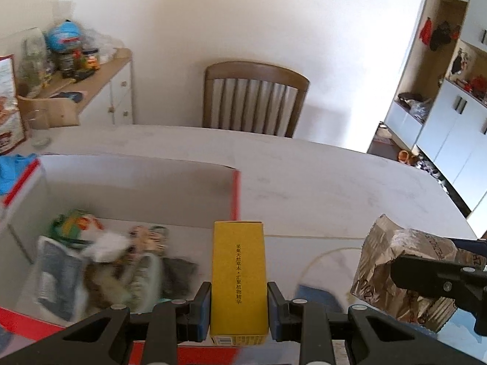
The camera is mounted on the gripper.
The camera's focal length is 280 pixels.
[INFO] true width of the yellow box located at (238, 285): 2.8cm
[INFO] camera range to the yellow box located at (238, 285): 14.0cm
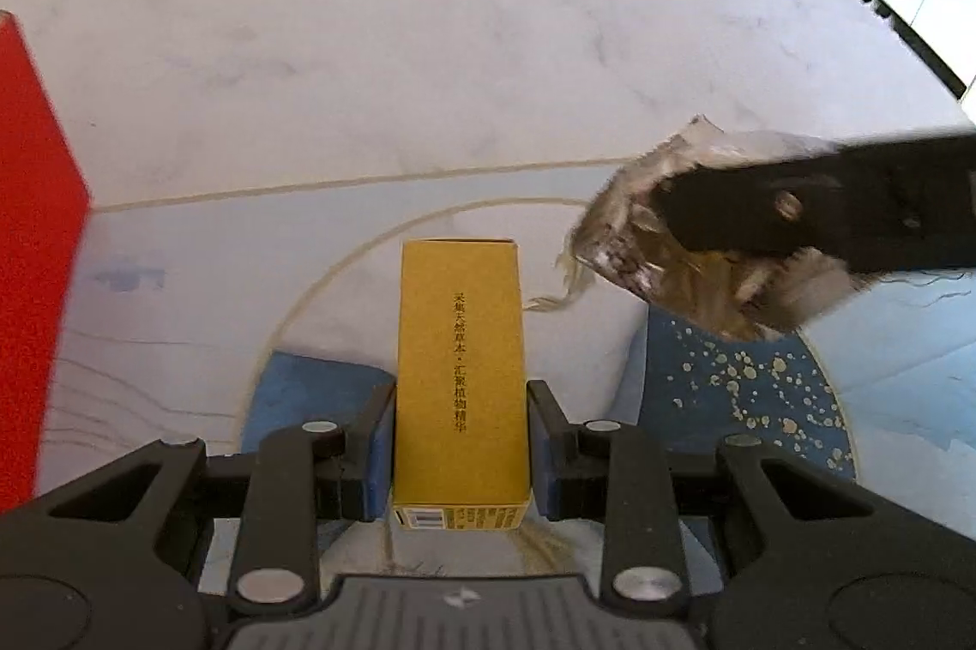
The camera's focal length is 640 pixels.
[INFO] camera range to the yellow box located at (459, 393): 13.9cm
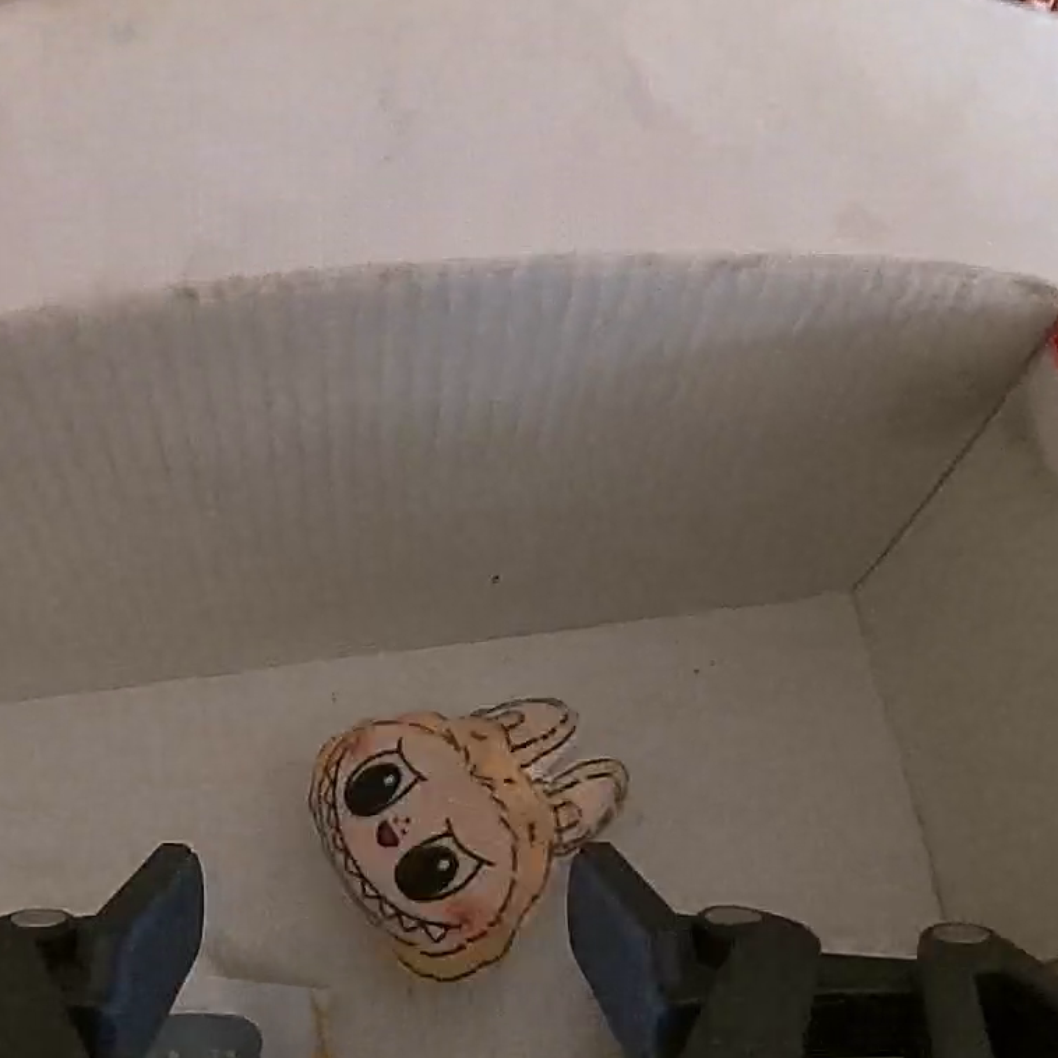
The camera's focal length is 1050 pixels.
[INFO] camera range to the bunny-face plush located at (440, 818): 18.1cm
